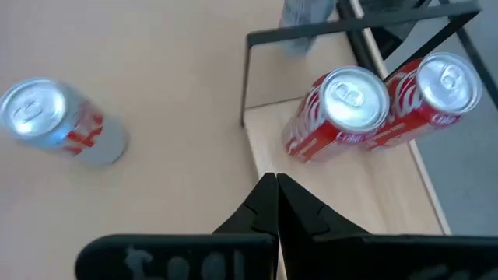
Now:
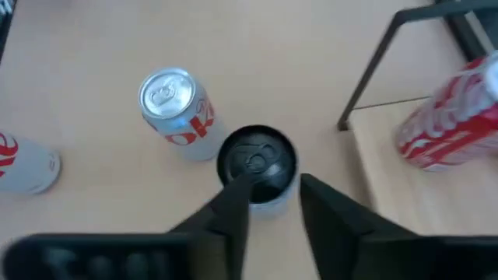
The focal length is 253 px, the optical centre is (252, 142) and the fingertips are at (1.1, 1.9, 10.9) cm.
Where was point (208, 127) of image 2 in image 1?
[96, 136]
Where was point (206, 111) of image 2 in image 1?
[88, 122]
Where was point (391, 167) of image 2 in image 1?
[280, 162]
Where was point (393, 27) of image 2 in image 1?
[248, 48]
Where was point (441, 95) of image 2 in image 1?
[300, 106]
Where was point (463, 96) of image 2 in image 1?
[309, 111]
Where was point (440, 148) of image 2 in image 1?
[307, 149]
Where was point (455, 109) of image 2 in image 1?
[306, 120]
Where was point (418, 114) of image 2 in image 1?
[292, 118]
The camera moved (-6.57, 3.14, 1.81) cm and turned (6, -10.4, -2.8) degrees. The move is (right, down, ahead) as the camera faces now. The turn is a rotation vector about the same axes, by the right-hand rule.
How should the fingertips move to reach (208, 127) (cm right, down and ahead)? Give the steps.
In image 1: (96, 136)
Lens distortion: small
With the camera's turn undone = (96, 136) rotated by (-6, 10.4, 2.8) degrees = (153, 156)
Shift in x = 153 - 208 = -55 px
Pixels from centre = 153 - 252 = -99 px
Depth = (focal length · move right - pixels from centre · move ahead) / shift = (253 · (-6.57) - (-99) · 1.81) / (-55) = (-1662.21 - (-179.19)) / (-55) = -1483.02 / (-55) = 27.0 cm
Right of the camera = (x - centre x) · depth / focal length = (208 - 252) · 27.0 / 253 = -4.7 cm
Down from the camera = (y - centre y) · depth / focal length = (127 - 142) · 27.0 / 253 = -1.6 cm
Offset = (right, down, depth) - fingertips = (-4.7, -1.6, 27.0) - (1.1, 1.9, 10.9) = (-5.8, -3.5, 16.1) cm
Would closing now pinch that exact spot? no
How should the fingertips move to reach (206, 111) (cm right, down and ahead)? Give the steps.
In image 1: (88, 122)
Lens distortion: small
With the camera's turn undone = (88, 122) rotated by (-6, 10.4, 2.8) degrees = (148, 143)
Shift in x = 148 - 206 = -58 px
Pixels from centre = 148 - 252 = -104 px
Depth = (focal length · move right - pixels from centre · move ahead) / shift = (253 · (-6.57) - (-104) · 1.81) / (-58) = (-1662.21 - (-188.24)) / (-58) = -1473.97 / (-58) = 25.4 cm
Right of the camera = (x - centre x) · depth / focal length = (206 - 252) · 25.4 / 253 = -4.6 cm
Down from the camera = (y - centre y) · depth / focal length = (111 - 142) · 25.4 / 253 = -3.1 cm
Offset = (right, down, depth) - fingertips = (-4.6, -3.1, 25.4) - (1.1, 1.9, 10.9) = (-5.7, -5.0, 14.5) cm
Would closing now pinch that exact spot? no
